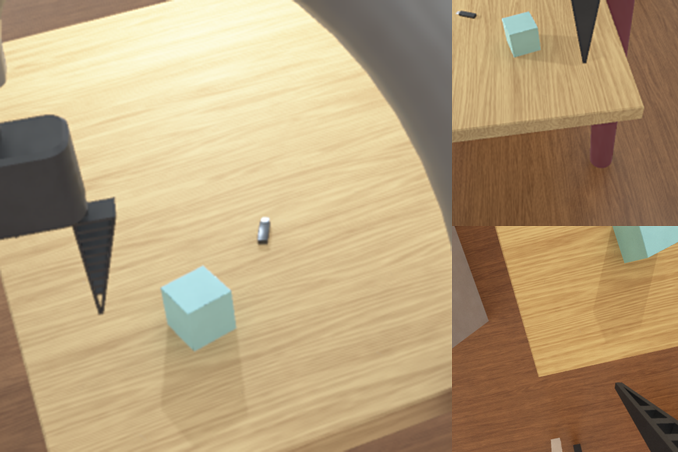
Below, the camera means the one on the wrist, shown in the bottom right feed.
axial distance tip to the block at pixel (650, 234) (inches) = 3.7
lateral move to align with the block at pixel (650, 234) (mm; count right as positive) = 113
